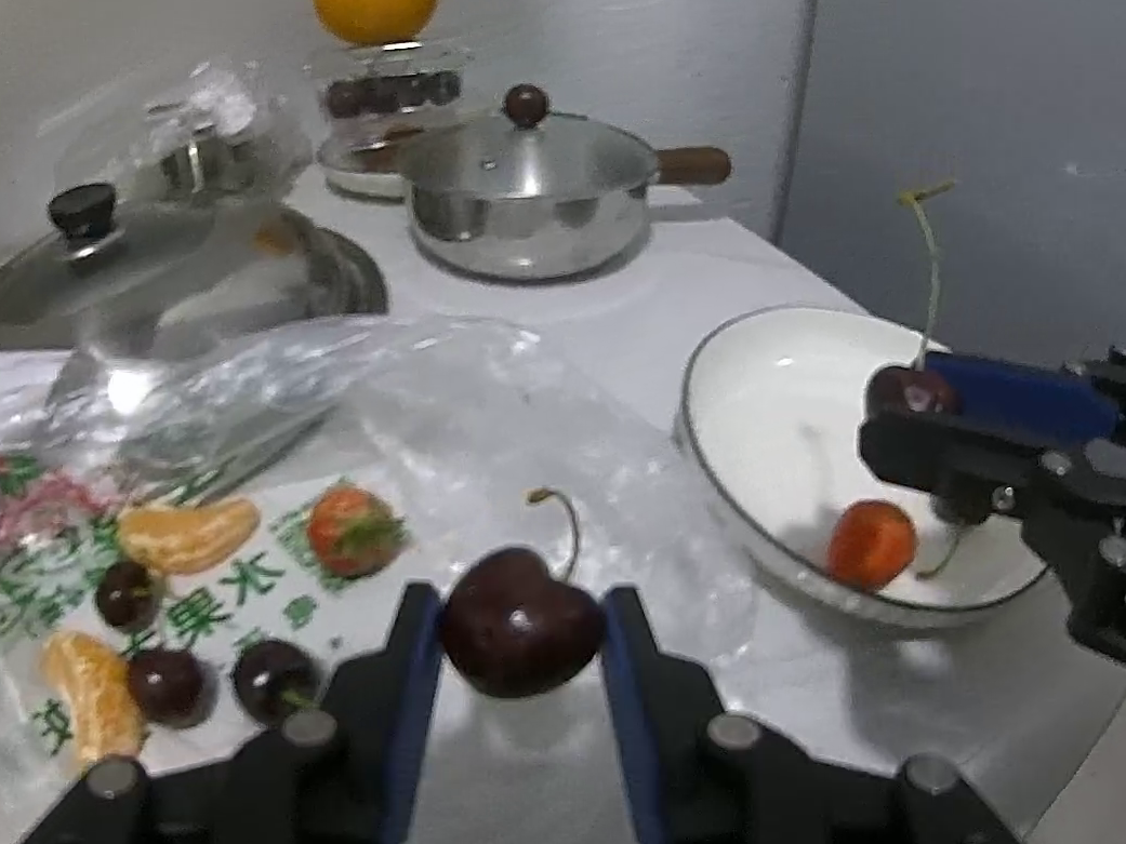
[request] Which way across the photo must the white plate at pixel <776, 384> be dragged so that it reaches the red strawberry at pixel <355, 535>? Answer right or left.
[reply] left
[request] What vertical direction in the picture is the white plate at pixel <776, 384> from the red strawberry at pixel <355, 535>, up or down?
[reply] up
[request] Given a 2 cm finger opening, is the red strawberry at pixel <355, 535> narrow enough? (yes/no)
[reply] no
